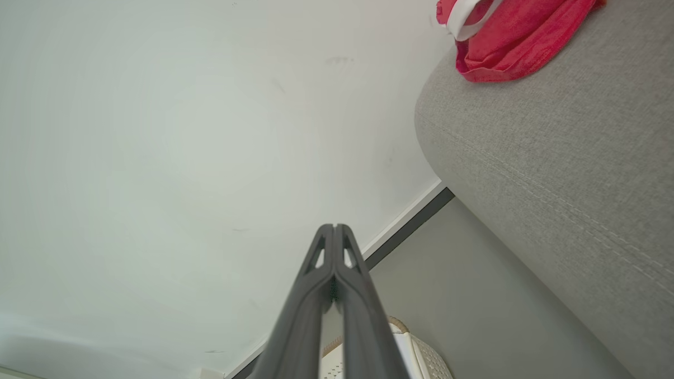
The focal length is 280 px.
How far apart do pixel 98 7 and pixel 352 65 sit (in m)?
0.42

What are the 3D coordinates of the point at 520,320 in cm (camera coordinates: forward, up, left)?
(42.8, -21.9, -31.0)

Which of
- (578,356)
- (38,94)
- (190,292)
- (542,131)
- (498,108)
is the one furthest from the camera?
(190,292)

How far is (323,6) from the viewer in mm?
474

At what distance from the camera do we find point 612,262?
0.15 meters

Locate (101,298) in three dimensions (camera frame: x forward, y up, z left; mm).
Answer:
(678, -289, 629)

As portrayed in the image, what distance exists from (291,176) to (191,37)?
298 millimetres

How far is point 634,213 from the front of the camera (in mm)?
141

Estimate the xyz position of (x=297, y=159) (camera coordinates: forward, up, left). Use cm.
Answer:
(58.6, 6.3, 8.5)

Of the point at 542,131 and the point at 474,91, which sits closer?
the point at 542,131

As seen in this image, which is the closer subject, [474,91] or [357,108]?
[474,91]

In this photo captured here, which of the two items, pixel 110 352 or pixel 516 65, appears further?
pixel 110 352

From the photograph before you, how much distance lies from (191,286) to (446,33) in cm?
82.6

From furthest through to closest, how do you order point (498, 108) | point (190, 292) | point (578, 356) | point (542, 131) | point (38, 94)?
1. point (190, 292)
2. point (38, 94)
3. point (578, 356)
4. point (498, 108)
5. point (542, 131)

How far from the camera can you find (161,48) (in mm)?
466

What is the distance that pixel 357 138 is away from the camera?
0.58m

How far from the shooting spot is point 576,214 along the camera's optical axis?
171mm

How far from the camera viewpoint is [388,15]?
1.615ft

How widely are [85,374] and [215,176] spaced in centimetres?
90.7

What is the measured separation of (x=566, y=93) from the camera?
0.20 meters

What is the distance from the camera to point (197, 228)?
2.054ft

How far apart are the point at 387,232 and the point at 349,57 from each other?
16.28 inches

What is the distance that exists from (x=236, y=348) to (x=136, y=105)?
761mm
